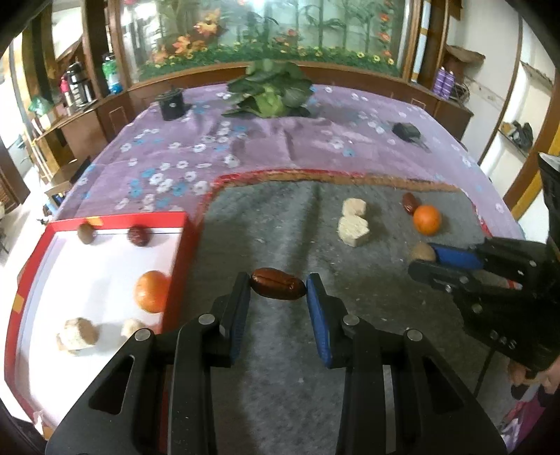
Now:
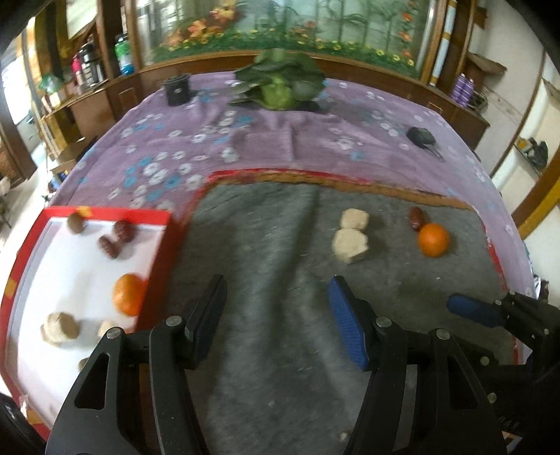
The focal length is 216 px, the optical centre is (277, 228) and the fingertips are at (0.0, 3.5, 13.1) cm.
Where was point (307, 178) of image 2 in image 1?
[306, 175]
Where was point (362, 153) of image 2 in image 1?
[353, 151]
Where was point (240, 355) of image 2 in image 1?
[266, 338]
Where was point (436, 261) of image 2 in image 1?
[433, 239]
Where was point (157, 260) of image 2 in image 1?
[178, 258]
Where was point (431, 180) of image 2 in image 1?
[420, 169]
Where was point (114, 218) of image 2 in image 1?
[127, 224]
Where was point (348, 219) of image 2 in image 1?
[348, 208]
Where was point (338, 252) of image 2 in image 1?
[343, 237]
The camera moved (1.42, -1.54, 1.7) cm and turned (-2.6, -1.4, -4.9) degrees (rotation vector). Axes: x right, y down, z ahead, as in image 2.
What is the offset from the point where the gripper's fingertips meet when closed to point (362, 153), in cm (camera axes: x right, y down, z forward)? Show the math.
Match in image 1: (353, 151)
Lens distortion: too large to triangulate
Depth by eye ~ 26.8 cm
Right of the camera ~ 11.6 cm
Down from the camera ~ -10.3 cm
Offset = (right, down, depth) - fingertips = (11.6, -10.3, 26.8) - (0.0, 3.5, 13.1) = (11.6, -13.8, 13.7) cm
Between the fingers? no
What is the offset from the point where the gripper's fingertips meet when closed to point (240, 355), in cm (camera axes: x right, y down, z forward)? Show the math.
Match in image 1: (266, 338)
Lens distortion: too large to triangulate
Depth by eye ~ 12.9 cm
Right of the camera ~ -2.6 cm
Down from the camera ~ 8.8 cm
Offset = (right, down, depth) - fingertips = (-2.6, 8.8, 12.9) - (0.0, 3.5, 13.1) = (-2.6, 5.3, -0.2) cm
Between the fingers? no
